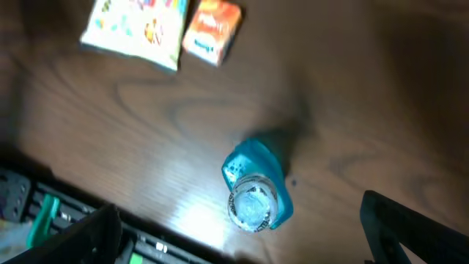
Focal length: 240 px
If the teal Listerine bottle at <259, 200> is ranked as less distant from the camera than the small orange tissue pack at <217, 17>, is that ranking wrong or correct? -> Correct
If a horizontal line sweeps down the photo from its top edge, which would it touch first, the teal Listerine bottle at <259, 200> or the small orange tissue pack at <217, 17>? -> The small orange tissue pack
